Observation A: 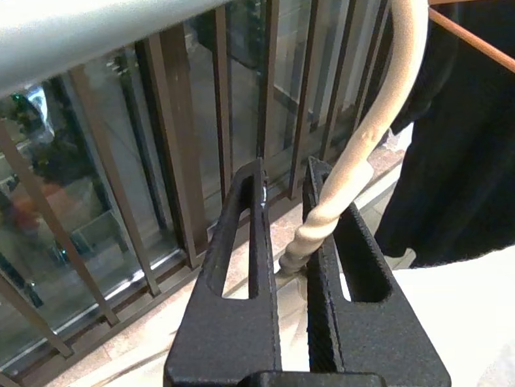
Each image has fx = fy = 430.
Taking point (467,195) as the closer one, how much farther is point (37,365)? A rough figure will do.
Around 235 mm
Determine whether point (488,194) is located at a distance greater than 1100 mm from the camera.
Nope
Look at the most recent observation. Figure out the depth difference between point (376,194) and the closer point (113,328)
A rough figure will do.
Around 343 mm
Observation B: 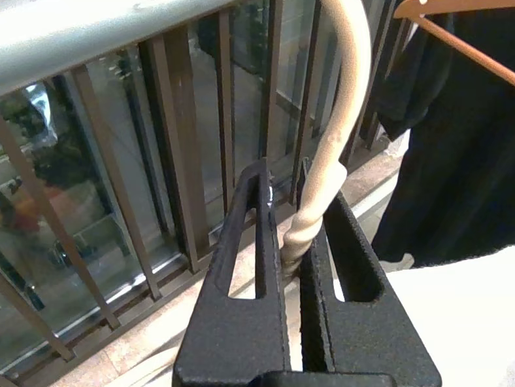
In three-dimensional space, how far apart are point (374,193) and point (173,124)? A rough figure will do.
Around 837 mm
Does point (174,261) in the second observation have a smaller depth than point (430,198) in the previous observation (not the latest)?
Nope
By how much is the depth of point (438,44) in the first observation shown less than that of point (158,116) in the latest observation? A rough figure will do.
130 mm
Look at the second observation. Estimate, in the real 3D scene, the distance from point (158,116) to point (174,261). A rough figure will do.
Around 461 mm
